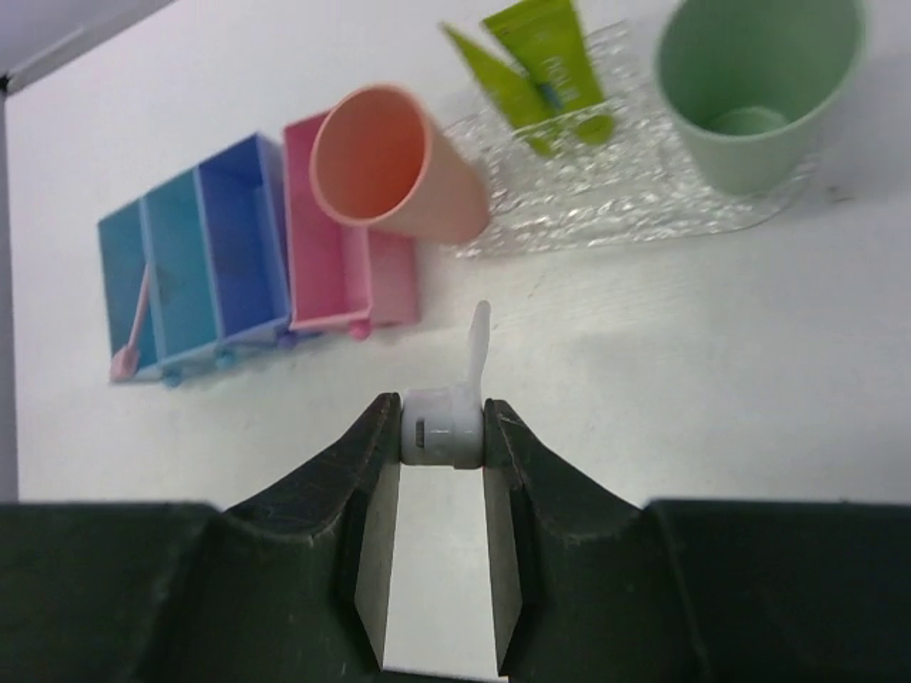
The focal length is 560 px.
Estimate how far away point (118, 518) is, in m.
0.033
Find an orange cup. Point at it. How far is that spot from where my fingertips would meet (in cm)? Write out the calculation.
Where the fingertips would meet: pixel (441, 410), depth ≈ 14.9 cm
Orange cup: pixel (387, 174), depth ≈ 41.1 cm
Forward = object depth − fingertip depth = 41.1 − 14.9 = 26.2 cm
Right of the fingertips ≈ -4.5 cm
Down from the fingertips ≈ -14.0 cm
Distance = √(forward² + right² + down²) = √(26.2² + (-4.5)² + (-14.0)²) = 30.0 cm
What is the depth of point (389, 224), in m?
0.344
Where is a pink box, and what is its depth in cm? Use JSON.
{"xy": [352, 273], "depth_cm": 49.8}
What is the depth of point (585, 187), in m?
0.413
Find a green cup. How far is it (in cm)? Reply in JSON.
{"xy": [750, 71], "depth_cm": 32.8}
